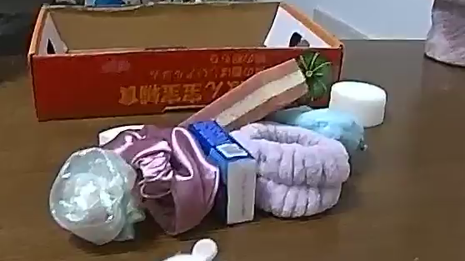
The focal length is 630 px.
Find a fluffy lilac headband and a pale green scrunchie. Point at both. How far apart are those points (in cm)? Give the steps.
Fluffy lilac headband: pixel (301, 176), depth ≈ 45.9 cm
Pale green scrunchie: pixel (92, 197), depth ≈ 40.3 cm
Offset across the image ≈ 14.3 cm
Depth offset = 45.9 - 40.3 = 5.6 cm
Distance = √(offset across the image² + depth offset²) = √(14.3² + 5.6²) = 15.4 cm
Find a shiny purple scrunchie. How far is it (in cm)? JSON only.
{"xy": [172, 176], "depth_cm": 41.3}
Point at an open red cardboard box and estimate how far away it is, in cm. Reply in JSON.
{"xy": [184, 63], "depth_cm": 61.6}
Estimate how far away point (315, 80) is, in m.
0.658
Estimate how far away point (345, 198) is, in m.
0.506
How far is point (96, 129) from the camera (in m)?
0.600
